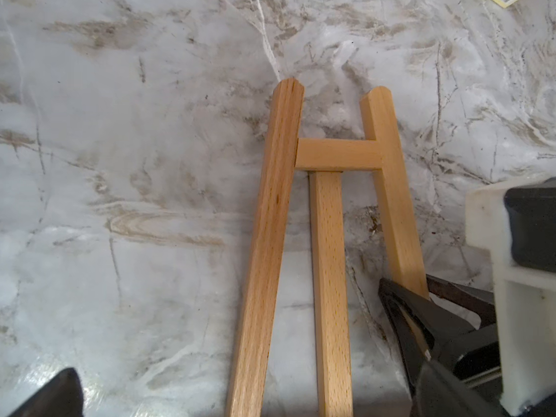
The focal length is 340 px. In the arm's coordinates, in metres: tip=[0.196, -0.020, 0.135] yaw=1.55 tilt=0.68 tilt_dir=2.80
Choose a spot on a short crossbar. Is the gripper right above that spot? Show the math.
Short crossbar: pixel (340, 154)
Where the gripper would land: (203, 308)
Gap right in the image ~ 0.086 m
Gap up in the image ~ 0.094 m
Image right, in the arm's axes = (cos(yaw), sin(yaw)) = (cos(1.55), sin(1.55)) = (0.021, 1.000)
Image up, in the arm's axes = (-sin(yaw), cos(yaw)) = (-1.000, 0.021)
Move = gap right * image right + gap up * image up = 0.086 * (0.021, 1.000) + 0.094 * (-1.000, 0.021) = (-0.092, 0.088) m
Target = tip + move = (0.196, -0.020) + (-0.092, 0.088) = (0.104, 0.068) m
Distance to move = sqrt((-0.092)**2 + 0.088**2) = 0.127 m
Lined up (within 0.02 m)? 0.127 >= 0.02, so no
